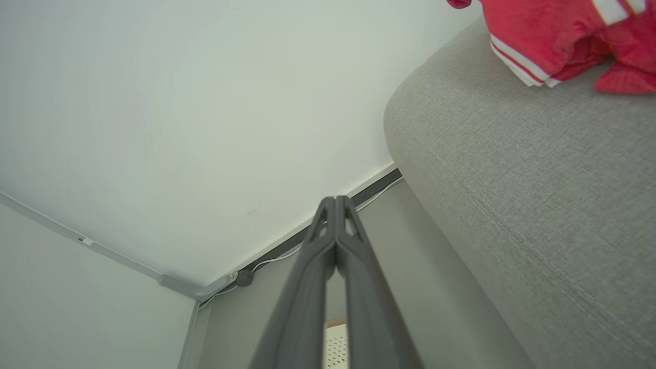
Q: how far is it point (x=497, y=229) to point (x=209, y=139)
Report lengths in inches. Round it. Use a full sentence.
A: The Euclidean distance from point (x=497, y=229) to point (x=209, y=139) measures 24 inches.
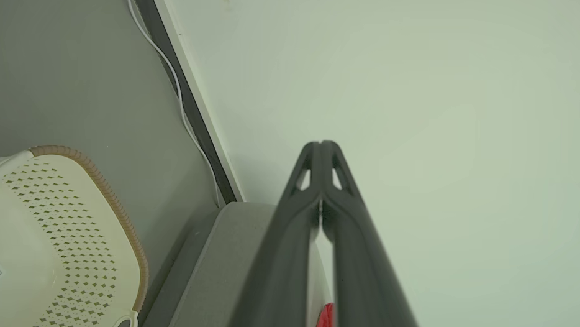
Q: how far is it point (x=411, y=6) to point (x=119, y=220)
Report lengths in inches. Round it. Use a full sentence.
A: The Euclidean distance from point (x=411, y=6) to point (x=119, y=220) measures 23 inches.
